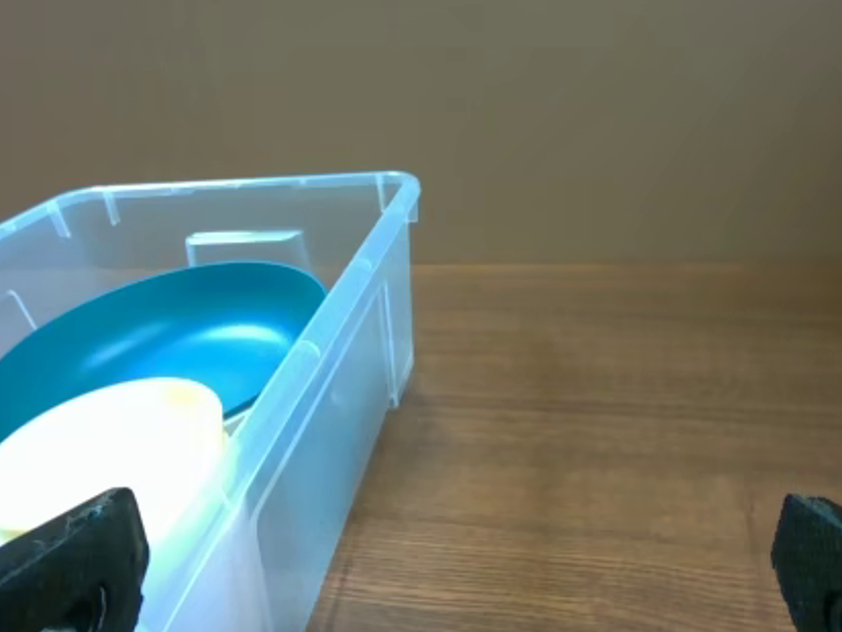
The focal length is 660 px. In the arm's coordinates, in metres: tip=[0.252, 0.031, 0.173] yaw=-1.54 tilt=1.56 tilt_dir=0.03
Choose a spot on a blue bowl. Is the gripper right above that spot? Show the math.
Blue bowl: at (204, 323)
Where the gripper would land: below the picture
Error right in the picture ≈ -0.209 m
Error up in the picture ≈ 0.340 m
Picture right, in the arm's axes = (cos(yaw), sin(yaw)) = (cos(-1.54), sin(-1.54)) = (0.031, -1.000)
Picture up, in the arm's axes = (-sin(yaw), cos(yaw)) = (1.000, 0.031)
Move = error right × picture right + error up × picture up = -0.209 × (0.031, -1.000) + 0.340 × (1.000, 0.031) = (0.334, 0.220) m
New position = tip + move = (0.252, 0.031) + (0.334, 0.220) = (0.586, 0.251) m
Length of the move = √(0.334² + 0.220²) = 0.400 m
Lined up (within 0.02 m)? 0.400 ≥ 0.02, so no
